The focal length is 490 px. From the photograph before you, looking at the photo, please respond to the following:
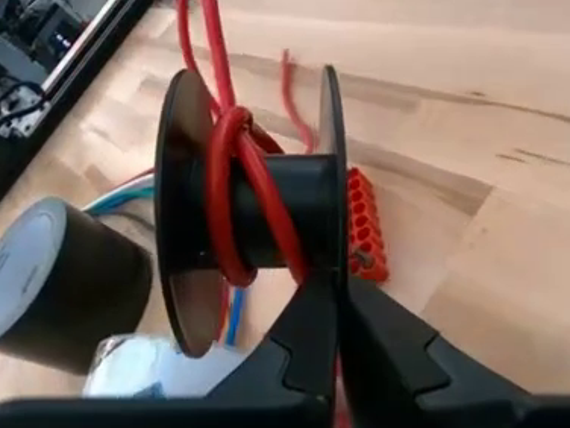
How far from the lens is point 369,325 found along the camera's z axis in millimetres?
77

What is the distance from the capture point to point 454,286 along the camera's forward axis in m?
0.217

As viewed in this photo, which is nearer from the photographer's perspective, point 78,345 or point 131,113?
point 78,345

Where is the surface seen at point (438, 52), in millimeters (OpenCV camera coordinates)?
(93, -97, 293)

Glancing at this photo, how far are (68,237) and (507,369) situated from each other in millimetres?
253

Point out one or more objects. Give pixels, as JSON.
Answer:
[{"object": "red wire", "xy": [219, 201]}]

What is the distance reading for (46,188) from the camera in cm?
55.5

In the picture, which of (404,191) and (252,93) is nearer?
(404,191)

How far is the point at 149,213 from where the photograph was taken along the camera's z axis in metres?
0.396

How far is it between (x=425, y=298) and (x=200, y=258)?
13.7 cm

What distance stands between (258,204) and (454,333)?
132 mm

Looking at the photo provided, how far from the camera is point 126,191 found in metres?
0.421

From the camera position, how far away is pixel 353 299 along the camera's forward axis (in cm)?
8.9

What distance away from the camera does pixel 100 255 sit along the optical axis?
0.323 meters

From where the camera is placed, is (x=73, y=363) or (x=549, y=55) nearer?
(x=549, y=55)

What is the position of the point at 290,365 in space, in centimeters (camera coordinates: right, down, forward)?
(0.1, 2.0, 6.5)

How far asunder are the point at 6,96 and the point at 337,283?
0.714m

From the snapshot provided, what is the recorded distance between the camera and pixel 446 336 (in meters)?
0.208
